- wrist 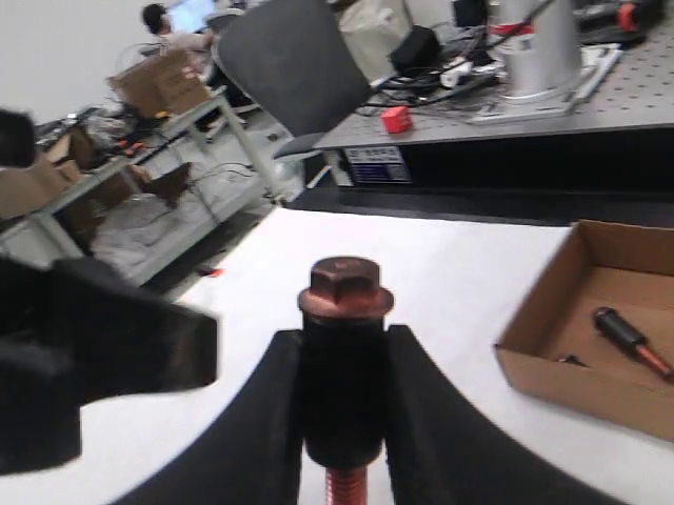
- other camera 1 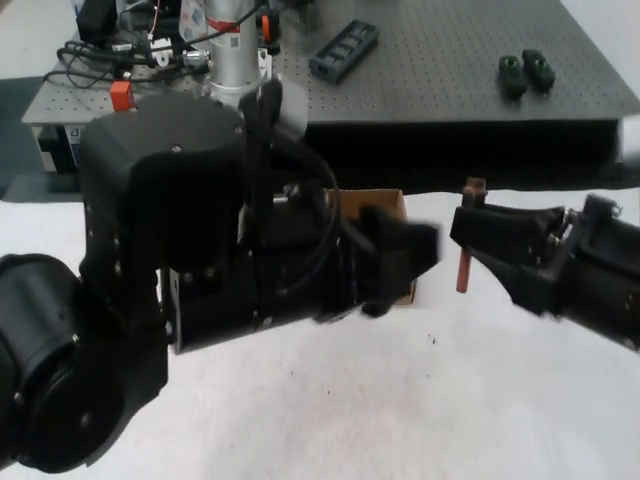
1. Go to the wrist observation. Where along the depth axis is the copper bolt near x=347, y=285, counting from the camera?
Its depth is about 10.4 centimeters.
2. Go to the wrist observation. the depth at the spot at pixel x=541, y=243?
Looks like 55.5 centimeters.
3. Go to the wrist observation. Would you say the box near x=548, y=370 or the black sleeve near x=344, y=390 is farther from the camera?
The box.
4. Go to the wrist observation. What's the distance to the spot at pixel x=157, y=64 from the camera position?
The depth is 237.8 centimeters.
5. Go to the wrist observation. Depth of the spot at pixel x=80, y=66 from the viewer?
About 341.0 centimeters from the camera.
